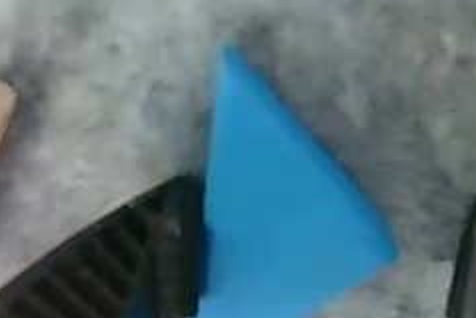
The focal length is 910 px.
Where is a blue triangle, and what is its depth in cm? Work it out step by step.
Pixel: (279, 225)
Endpoints: (204, 214), (391, 233)
Span in pixels = sqrt((391 - 204)^2 + (233 - 214)^2) = 188 px
Actual span ≈ 2.3 cm
Distance = focal length * actual span / span in pixels = 910 * 2.3 / 188 = 11.1 cm
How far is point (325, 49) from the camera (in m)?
0.108
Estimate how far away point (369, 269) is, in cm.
11.1
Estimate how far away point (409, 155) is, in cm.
11.4
